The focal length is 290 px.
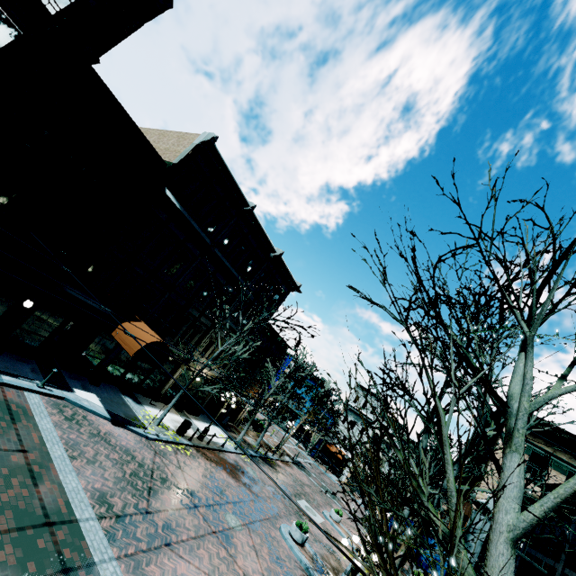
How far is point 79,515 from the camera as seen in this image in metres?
8.08

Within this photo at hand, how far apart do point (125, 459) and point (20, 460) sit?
167 inches

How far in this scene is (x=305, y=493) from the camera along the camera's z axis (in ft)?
83.1

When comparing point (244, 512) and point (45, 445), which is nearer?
point (45, 445)

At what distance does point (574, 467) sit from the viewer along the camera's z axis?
17.2m

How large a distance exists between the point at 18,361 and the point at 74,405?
312 cm

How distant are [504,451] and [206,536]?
12370mm

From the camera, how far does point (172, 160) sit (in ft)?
52.4

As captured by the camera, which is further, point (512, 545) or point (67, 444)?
point (67, 444)

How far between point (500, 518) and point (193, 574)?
1044 centimetres

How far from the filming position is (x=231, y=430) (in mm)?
27109

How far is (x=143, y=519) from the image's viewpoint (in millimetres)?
9578

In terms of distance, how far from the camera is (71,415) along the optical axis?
478 inches

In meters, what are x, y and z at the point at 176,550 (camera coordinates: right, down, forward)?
(-3.61, 8.52, 9.35)

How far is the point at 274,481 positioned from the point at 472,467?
11.4 m

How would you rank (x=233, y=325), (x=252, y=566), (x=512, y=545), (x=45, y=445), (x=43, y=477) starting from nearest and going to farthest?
(x=512, y=545)
(x=43, y=477)
(x=45, y=445)
(x=252, y=566)
(x=233, y=325)

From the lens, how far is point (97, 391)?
50.8 ft

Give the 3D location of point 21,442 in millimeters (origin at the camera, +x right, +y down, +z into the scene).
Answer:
(-8346, 4828, 9008)

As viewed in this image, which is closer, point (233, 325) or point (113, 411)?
point (113, 411)

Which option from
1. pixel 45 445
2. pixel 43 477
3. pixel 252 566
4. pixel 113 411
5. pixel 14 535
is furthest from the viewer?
pixel 113 411

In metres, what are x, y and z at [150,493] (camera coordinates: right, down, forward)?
(-5.26, 7.88, 11.04)

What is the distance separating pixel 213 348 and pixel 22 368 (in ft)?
38.6

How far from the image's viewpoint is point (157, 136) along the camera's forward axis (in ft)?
61.5
